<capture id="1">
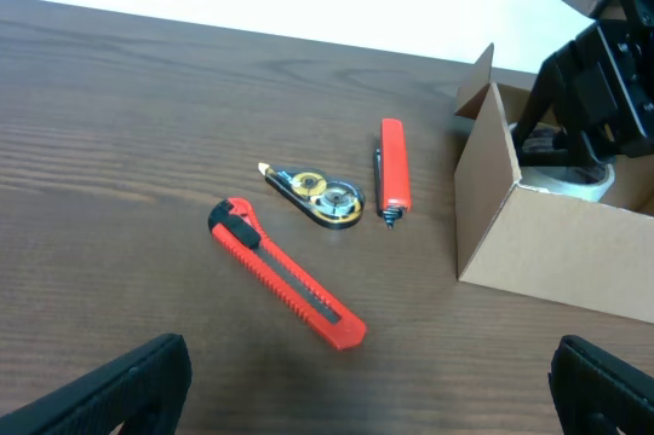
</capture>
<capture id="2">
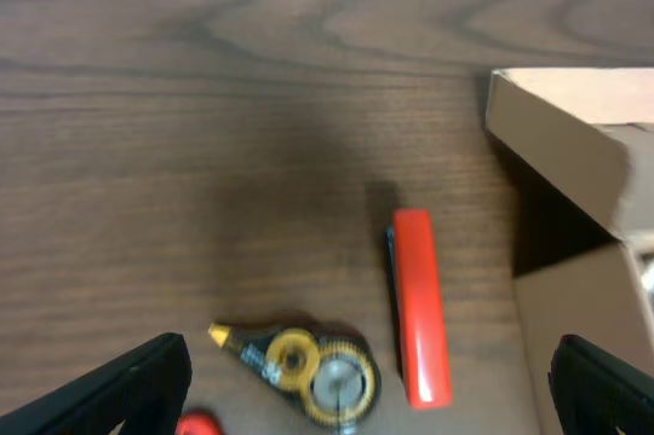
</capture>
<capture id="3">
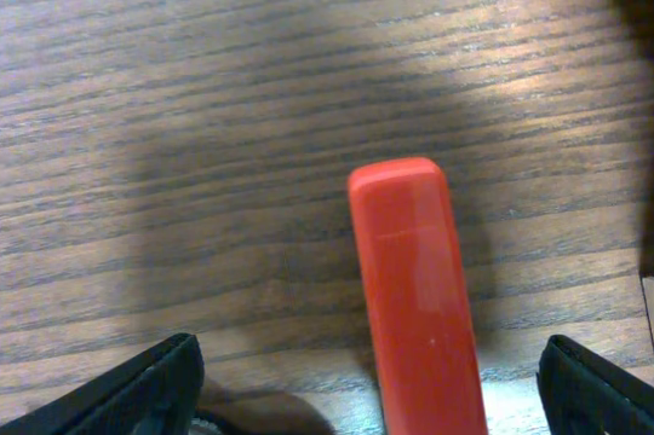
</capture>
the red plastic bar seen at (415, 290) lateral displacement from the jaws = right: 1.0 centimetres
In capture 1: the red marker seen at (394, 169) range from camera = 32.2 centimetres
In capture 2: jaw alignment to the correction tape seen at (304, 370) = left: 3.4 centimetres; down: 9.3 centimetres
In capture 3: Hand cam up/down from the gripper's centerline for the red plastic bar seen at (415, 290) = up
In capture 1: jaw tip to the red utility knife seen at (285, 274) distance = 17.5 centimetres
